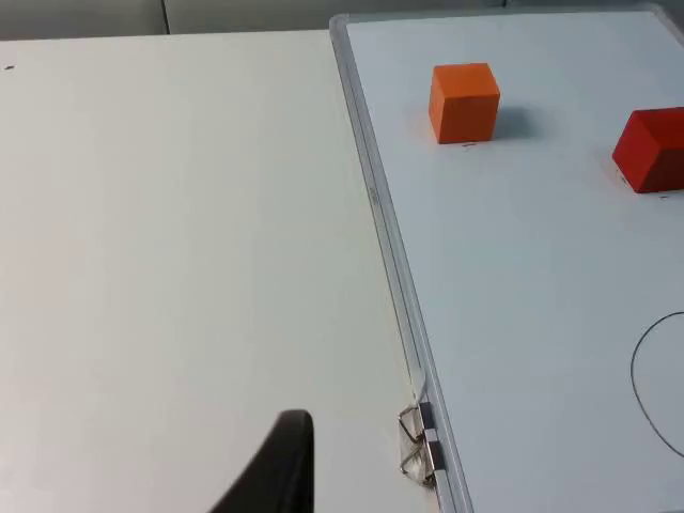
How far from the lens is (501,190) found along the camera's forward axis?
56.1cm

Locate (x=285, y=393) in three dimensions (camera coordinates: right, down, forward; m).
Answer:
(-0.040, 0.083, 0.434)

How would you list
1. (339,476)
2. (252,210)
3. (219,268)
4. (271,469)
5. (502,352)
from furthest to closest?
(252,210), (219,268), (502,352), (339,476), (271,469)

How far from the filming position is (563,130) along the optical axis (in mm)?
618

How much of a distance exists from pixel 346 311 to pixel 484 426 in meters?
0.128

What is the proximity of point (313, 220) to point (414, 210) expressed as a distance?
0.276 ft

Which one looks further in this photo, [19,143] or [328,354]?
[19,143]

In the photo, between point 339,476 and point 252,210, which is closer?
point 339,476

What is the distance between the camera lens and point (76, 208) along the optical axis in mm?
543

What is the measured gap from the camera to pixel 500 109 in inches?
25.09

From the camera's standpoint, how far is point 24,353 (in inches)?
17.74

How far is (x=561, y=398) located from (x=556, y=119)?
307 millimetres

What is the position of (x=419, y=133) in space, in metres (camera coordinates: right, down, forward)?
(0.069, -0.126, 0.611)

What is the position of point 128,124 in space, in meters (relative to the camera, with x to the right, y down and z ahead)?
(-0.203, -0.135, 0.619)

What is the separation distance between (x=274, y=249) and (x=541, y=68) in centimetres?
36.3

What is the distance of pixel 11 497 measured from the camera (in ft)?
1.266

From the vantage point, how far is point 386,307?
48.3 centimetres

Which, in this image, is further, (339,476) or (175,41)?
(175,41)

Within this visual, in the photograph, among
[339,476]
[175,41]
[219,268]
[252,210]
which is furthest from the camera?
[175,41]

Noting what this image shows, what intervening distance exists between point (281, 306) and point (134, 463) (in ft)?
0.479

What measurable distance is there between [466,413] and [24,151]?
44.6 centimetres

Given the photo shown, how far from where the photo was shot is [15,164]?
0.577 m

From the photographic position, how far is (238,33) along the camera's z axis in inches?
28.79
